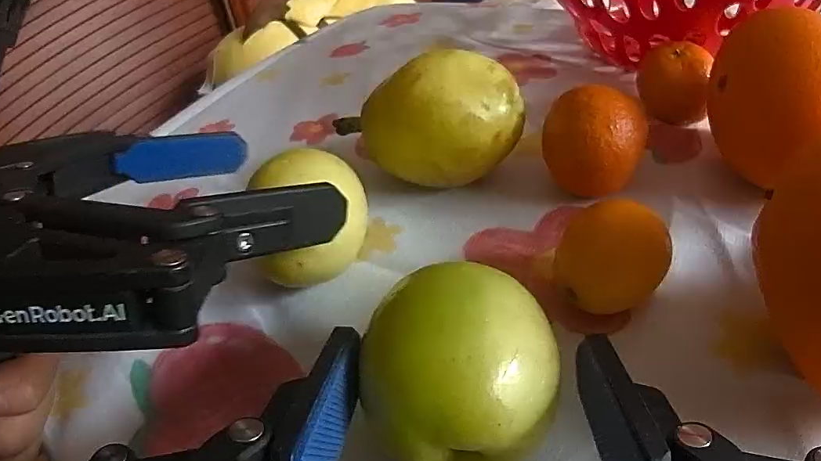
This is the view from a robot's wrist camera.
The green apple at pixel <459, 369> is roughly 4.7cm across.
